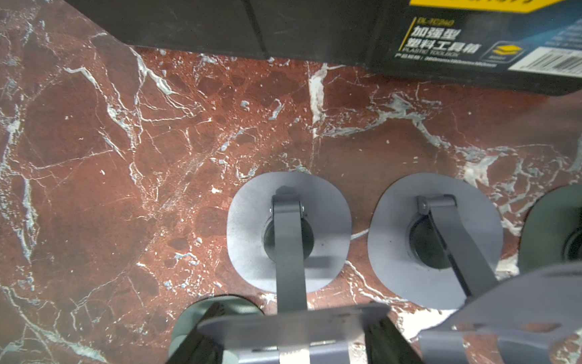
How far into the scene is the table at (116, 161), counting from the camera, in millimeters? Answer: 191 mm
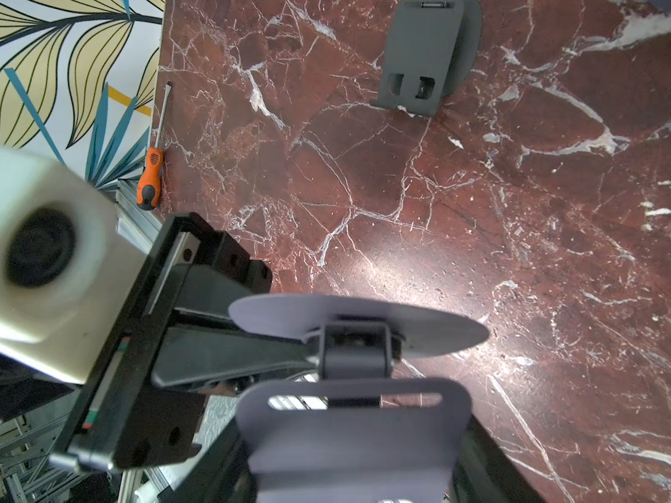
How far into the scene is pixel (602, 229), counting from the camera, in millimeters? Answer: 195 mm
